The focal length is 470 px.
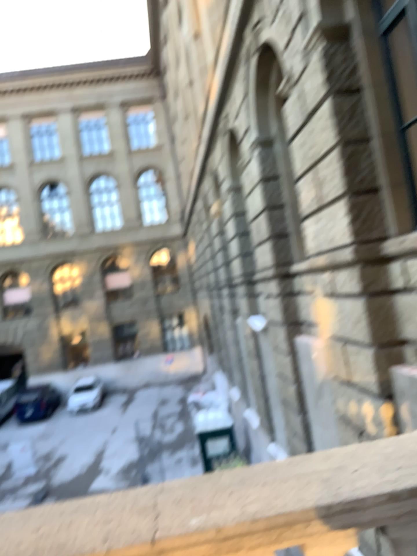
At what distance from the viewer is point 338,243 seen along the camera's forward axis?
189 inches

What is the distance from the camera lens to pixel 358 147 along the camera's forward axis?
4.75m

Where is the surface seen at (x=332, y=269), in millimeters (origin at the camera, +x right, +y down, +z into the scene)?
(1319, -28, 4957)

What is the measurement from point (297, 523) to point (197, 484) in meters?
0.32

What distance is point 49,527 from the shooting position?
118 centimetres

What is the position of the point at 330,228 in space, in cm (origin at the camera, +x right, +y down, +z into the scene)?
(130, -46, 496)

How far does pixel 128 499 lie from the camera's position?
52.3 inches

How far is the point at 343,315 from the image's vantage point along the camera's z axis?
4.90m

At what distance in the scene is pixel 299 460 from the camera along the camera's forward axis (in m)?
1.37

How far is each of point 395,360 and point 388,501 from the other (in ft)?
11.9

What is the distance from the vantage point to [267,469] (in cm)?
131

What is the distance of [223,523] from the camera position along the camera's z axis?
108 centimetres

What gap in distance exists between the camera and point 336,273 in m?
4.89

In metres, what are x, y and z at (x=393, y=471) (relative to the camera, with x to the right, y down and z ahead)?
(0.47, 0.51, 1.20)
